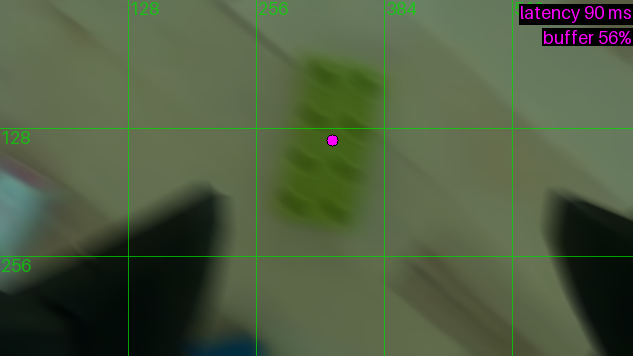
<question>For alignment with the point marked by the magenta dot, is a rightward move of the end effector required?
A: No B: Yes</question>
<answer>A: No</answer>
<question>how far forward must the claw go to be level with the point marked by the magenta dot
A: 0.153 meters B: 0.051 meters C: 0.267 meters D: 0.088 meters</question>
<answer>D: 0.088 meters</answer>
